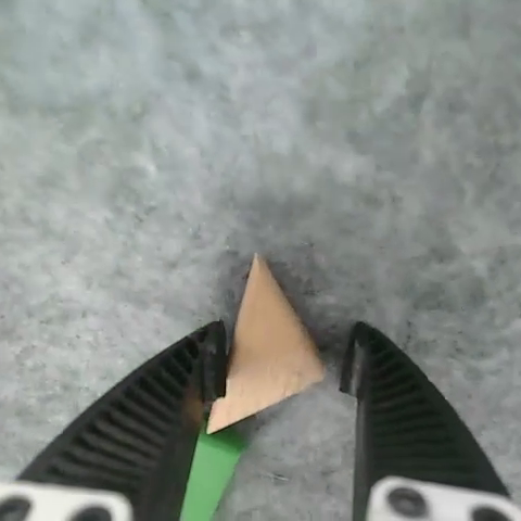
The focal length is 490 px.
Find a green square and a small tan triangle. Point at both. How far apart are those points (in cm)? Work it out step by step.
Green square: pixel (212, 470), depth ~ 13.1 cm
Small tan triangle: pixel (265, 338), depth ~ 12.1 cm
Gap in the image plane ~ 3.9 cm
Depth gap = 13.1 - 12.1 = 1.0 cm
Straight-line distance = sqrt(gap in the image plane**2 + depth gap**2) = sqrt(3.9**2 + 1.0**2) = 4.0 cm
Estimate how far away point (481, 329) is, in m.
0.124
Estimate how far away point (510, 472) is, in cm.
14.3
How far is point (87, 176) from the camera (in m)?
0.111
